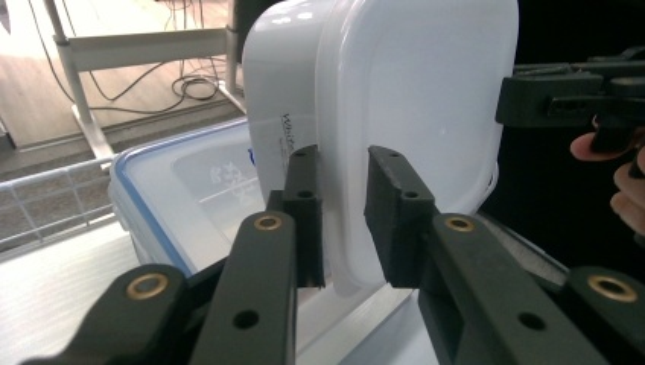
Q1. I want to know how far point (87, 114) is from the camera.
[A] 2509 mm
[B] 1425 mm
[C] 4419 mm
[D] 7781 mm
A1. [B]

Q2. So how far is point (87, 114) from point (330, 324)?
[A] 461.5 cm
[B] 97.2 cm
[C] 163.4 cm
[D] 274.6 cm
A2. [C]

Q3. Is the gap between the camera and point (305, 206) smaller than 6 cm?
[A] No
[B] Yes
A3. [A]

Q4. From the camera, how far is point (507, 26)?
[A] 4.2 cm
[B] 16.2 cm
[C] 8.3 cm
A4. [B]

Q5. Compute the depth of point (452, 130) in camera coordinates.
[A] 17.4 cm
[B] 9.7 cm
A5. [A]

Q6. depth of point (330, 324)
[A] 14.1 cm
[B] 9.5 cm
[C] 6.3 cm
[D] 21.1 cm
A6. [D]

